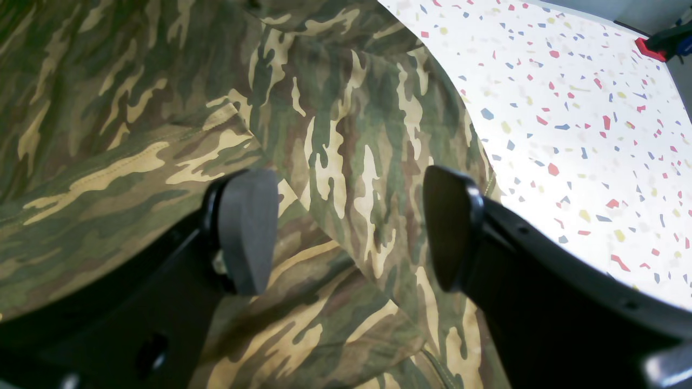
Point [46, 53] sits 24 centimeters from the camera.
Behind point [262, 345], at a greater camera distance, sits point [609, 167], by 12 centimeters.
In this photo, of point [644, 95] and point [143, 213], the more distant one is point [644, 95].
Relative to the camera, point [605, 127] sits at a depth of 33 centimeters.
